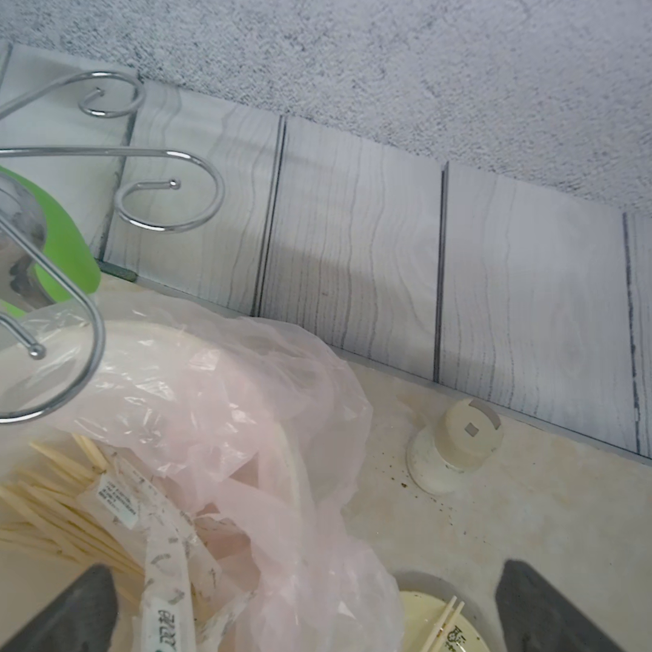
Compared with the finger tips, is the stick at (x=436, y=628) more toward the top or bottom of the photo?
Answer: Bottom.
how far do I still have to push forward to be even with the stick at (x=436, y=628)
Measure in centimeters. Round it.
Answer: ~15 centimeters.
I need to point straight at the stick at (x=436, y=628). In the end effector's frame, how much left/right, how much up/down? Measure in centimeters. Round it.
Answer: Right 11 centimeters, then down 28 centimeters.
